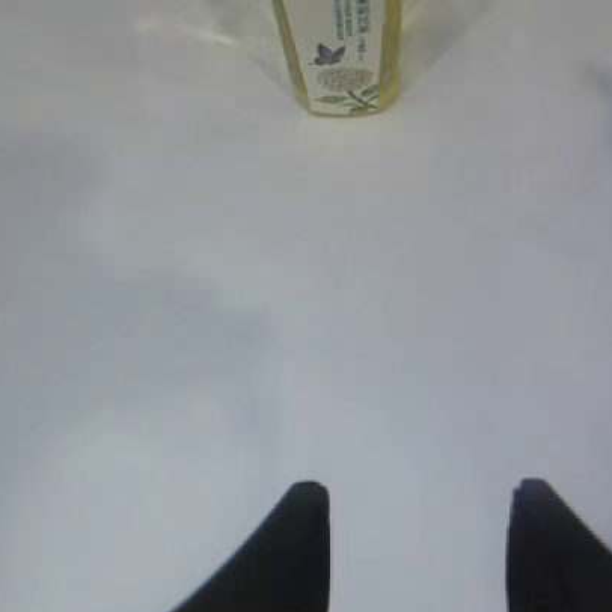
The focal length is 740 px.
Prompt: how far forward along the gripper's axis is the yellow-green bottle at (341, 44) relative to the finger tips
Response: Around 27.6 cm.

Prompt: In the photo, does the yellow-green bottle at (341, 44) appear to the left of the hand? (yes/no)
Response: Yes.

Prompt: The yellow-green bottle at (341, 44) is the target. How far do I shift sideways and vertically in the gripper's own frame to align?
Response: Left: 3.4 cm, then up: 7.5 cm.

